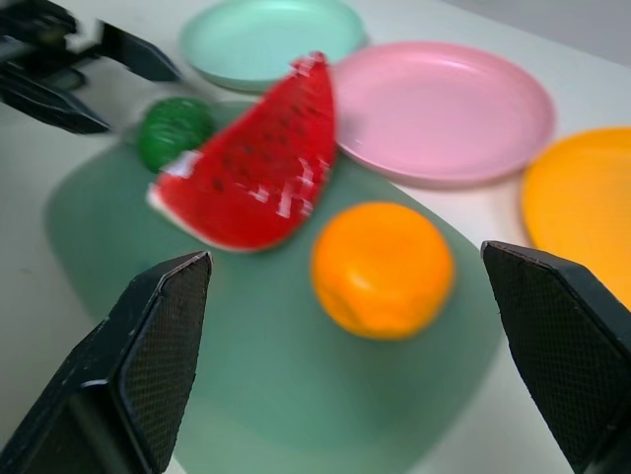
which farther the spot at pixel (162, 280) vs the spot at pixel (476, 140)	The spot at pixel (476, 140)
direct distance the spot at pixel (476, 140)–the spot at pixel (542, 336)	0.279 m
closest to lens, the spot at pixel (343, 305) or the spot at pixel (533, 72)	The spot at pixel (343, 305)
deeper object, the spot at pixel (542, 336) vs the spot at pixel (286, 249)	The spot at pixel (286, 249)
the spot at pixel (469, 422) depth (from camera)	0.190 m
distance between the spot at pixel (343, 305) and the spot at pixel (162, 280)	0.125 m
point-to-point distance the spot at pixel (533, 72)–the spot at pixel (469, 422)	0.362 m
